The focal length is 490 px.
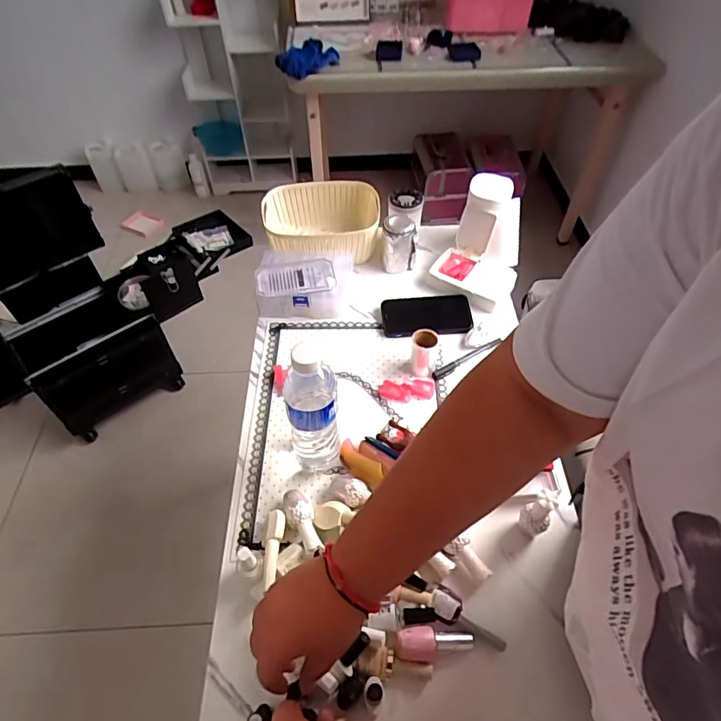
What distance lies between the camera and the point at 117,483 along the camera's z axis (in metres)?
1.505

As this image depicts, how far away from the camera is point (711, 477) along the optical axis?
212 millimetres

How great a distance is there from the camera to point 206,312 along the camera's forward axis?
1.532m

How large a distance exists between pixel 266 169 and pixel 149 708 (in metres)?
2.048

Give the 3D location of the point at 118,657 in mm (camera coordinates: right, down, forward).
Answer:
(-552, 678, 1126)

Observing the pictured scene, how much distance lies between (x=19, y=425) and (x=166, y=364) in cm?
46.0

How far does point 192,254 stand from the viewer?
1.508 m

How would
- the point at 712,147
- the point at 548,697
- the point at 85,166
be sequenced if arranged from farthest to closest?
1. the point at 85,166
2. the point at 548,697
3. the point at 712,147

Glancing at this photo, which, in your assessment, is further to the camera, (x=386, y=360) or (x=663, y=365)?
(x=386, y=360)

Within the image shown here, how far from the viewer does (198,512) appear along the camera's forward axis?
131.0cm

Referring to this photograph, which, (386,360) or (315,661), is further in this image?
(386,360)

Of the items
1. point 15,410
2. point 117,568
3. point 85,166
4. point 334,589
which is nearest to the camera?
point 334,589

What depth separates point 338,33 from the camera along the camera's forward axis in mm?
1650

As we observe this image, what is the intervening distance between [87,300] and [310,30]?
3.799ft

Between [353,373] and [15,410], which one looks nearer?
[353,373]

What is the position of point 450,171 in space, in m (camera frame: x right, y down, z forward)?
(0.371, -0.781, 2.038)

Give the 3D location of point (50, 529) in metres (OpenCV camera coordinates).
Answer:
(-0.884, 0.483, 1.408)

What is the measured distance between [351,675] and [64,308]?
1361 millimetres

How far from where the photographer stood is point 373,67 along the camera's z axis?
5.149ft

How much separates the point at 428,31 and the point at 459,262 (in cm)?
114.8

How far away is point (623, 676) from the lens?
33.0 cm

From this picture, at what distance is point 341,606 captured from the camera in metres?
0.411

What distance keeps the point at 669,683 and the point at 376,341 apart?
0.600 m
